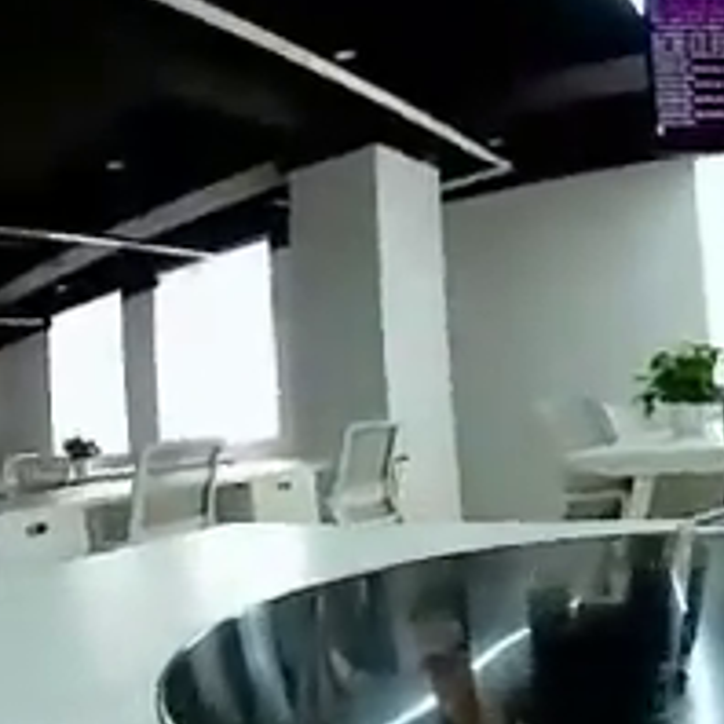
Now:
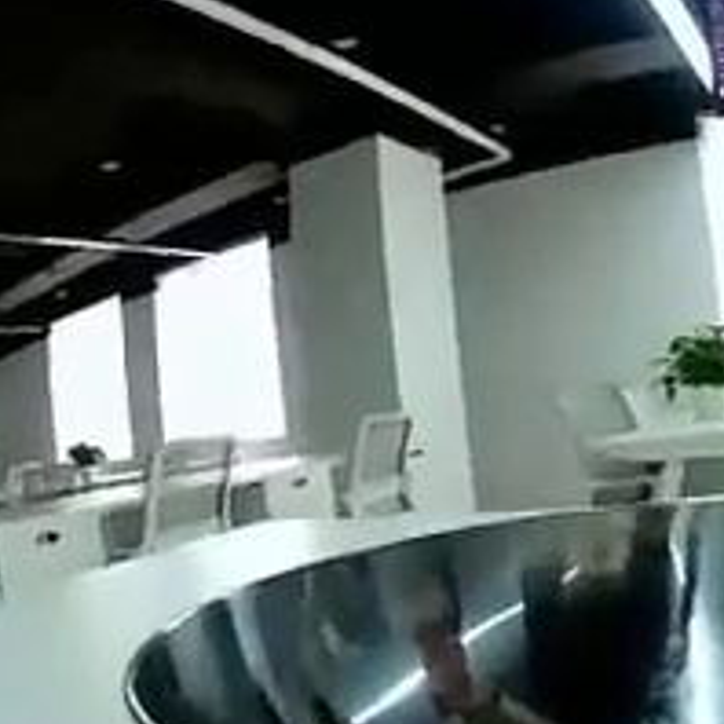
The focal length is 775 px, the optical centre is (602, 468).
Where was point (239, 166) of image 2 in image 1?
[241, 169]
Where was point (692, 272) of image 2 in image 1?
[680, 288]
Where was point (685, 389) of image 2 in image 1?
[664, 406]
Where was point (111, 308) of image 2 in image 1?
[111, 304]
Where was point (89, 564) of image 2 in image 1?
[74, 555]
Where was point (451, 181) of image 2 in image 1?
[448, 191]
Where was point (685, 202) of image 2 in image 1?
[677, 218]
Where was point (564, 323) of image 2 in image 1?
[554, 335]
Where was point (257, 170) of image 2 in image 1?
[258, 173]
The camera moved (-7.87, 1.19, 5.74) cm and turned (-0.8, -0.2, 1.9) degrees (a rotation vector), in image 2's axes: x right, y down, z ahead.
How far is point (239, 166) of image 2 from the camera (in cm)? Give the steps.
Same point in image 1: (241, 169)
Lens distortion: too large to triangulate
Depth ≈ 414.9 cm
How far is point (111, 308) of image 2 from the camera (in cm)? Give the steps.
Same point in image 1: (111, 304)
Lens distortion: too large to triangulate
Depth ≈ 512.6 cm
